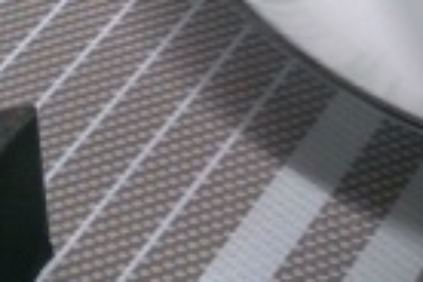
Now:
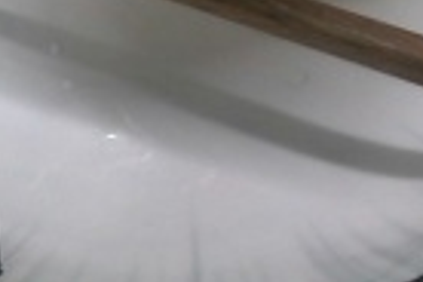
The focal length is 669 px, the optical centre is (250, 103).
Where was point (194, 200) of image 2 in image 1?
out of view
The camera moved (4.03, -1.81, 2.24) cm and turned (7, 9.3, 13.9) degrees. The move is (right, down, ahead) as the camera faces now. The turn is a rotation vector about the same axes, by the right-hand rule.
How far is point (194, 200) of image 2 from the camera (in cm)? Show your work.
In image 1: out of view, so can't triangulate
Depth ~ 12.2 cm
